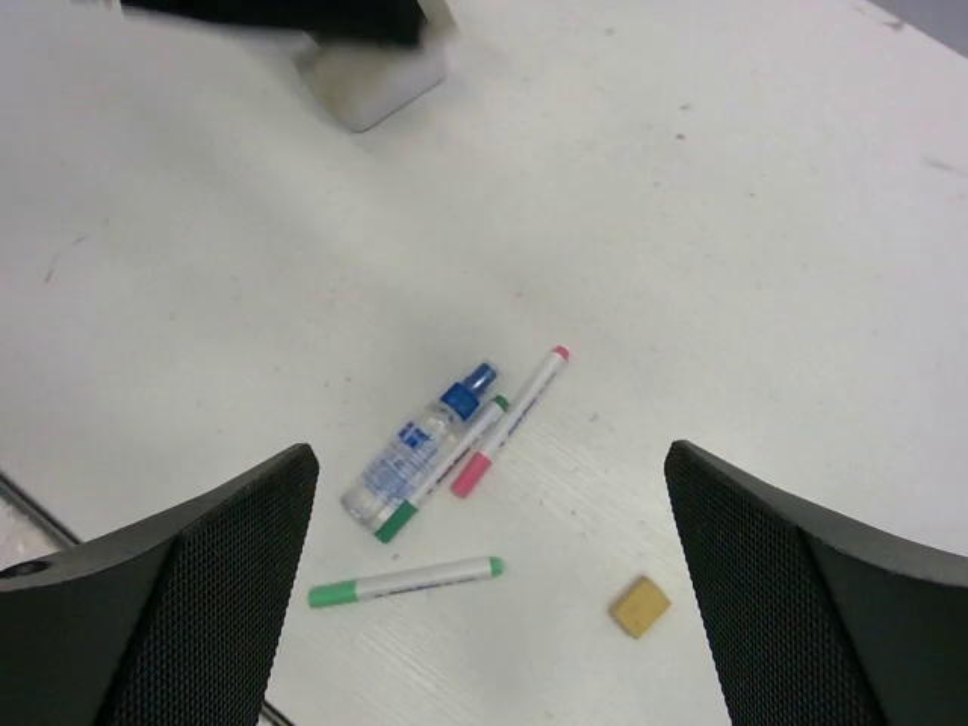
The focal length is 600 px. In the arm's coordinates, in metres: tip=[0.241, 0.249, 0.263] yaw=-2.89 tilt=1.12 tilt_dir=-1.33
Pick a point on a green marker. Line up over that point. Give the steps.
Green marker: at (406, 580)
Spot straight below the gripper: (493, 491)
Error right in the picture ≈ -0.054 m
Error up in the picture ≈ -0.055 m
Picture right, in the arm's axes = (cos(yaw), sin(yaw)) = (cos(-2.89), sin(-2.89)) = (-0.969, -0.249)
Picture up, in the arm's axes = (-sin(yaw), cos(yaw)) = (0.249, -0.969)
Move = error right × picture right + error up × picture up = -0.054 × (-0.969, -0.249) + (-0.055) × (0.249, -0.969) = (0.039, 0.067) m
New position = tip + move = (0.241, 0.249) + (0.039, 0.067) = (0.280, 0.316) m
Length of the move = √(0.039² + 0.067²) = 0.078 m
Lined up before the move (within 0.02 m)? 0.078 ≥ 0.02, so no
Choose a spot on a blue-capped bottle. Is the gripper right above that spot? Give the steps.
Blue-capped bottle: at (418, 451)
Spot straight below the gripper: (493, 491)
Error right in the picture ≈ -0.047 m
Error up in the picture ≈ 0.025 m
Picture right, in the arm's axes = (cos(yaw), sin(yaw)) = (cos(-2.89), sin(-2.89)) = (-0.969, -0.249)
Picture up, in the arm's axes = (-sin(yaw), cos(yaw)) = (0.249, -0.969)
Move = error right × picture right + error up × picture up = -0.047 × (-0.969, -0.249) + 0.025 × (0.249, -0.969) = (0.052, -0.013) m
New position = tip + move = (0.241, 0.249) + (0.052, -0.013) = (0.293, 0.236) m
Length of the move = √(0.052² + (-0.013)²) = 0.054 m
Lined up (within 0.02 m)? 0.054 ≥ 0.02, so no
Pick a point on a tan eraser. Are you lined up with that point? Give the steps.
Tan eraser: at (640, 604)
Spot straight below the gripper: (493, 491)
Error right in the picture ≈ 0.092 m
Error up in the picture ≈ -0.070 m
Picture right, in the arm's axes = (cos(yaw), sin(yaw)) = (cos(-2.89), sin(-2.89)) = (-0.969, -0.249)
Picture up, in the arm's axes = (-sin(yaw), cos(yaw)) = (0.249, -0.969)
Move = error right × picture right + error up × picture up = 0.092 × (-0.969, -0.249) + (-0.070) × (0.249, -0.969) = (-0.107, 0.045) m
New position = tip + move = (0.241, 0.249) + (-0.107, 0.045) = (0.134, 0.294) m
Length of the move = √((-0.107)² + 0.045²) = 0.116 m
Lined up (within 0.02 m)? 0.116 ≥ 0.02, so no
